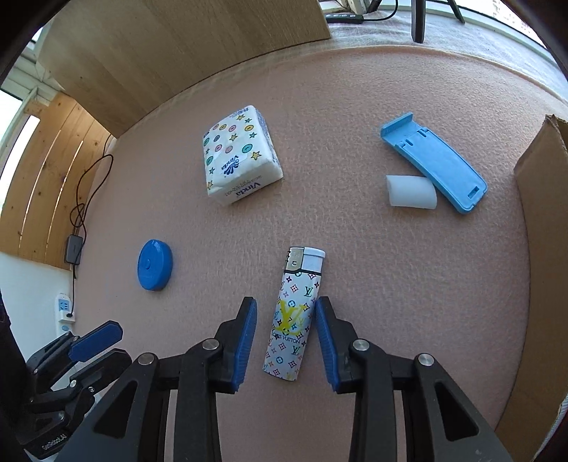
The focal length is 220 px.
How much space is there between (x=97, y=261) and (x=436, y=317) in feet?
1.461

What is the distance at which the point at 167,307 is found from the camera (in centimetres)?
17.6

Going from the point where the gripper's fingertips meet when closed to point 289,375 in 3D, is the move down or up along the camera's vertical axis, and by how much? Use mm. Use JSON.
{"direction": "down", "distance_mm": 40}

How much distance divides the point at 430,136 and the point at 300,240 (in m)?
0.118

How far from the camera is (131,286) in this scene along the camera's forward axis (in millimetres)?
209

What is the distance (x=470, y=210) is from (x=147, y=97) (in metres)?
0.501

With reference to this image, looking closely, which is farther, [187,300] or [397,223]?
[187,300]

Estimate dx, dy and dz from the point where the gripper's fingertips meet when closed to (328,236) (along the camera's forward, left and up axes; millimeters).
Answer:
(3, -25, 43)

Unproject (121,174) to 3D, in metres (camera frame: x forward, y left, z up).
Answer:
(0.302, 0.299, 0.132)

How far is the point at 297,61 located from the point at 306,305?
0.833ft

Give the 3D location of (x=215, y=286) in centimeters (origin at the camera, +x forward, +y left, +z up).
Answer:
(15.8, 5.3, -3.0)

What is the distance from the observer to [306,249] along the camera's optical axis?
0.414 feet

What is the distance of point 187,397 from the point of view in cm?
5.0

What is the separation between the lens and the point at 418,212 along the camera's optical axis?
0.112 metres

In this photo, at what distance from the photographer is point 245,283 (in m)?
0.148

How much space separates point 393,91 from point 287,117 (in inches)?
3.83

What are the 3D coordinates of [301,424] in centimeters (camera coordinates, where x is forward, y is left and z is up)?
(11.0, -1.1, -11.8)

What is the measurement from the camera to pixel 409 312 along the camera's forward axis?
104 millimetres

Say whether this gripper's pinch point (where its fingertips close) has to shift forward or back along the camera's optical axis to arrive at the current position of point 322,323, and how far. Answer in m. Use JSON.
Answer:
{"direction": "back", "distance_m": 0.033}

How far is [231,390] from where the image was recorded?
0.064 m

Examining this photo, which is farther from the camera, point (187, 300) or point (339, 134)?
point (187, 300)

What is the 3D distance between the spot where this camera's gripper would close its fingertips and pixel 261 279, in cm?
2.7

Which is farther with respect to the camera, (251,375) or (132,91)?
(132,91)

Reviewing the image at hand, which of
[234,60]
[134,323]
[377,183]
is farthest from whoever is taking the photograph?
[234,60]

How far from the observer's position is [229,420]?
129mm

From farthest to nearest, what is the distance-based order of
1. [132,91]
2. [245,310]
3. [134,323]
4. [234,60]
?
1. [132,91]
2. [234,60]
3. [134,323]
4. [245,310]

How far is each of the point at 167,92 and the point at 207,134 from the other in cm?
26.7
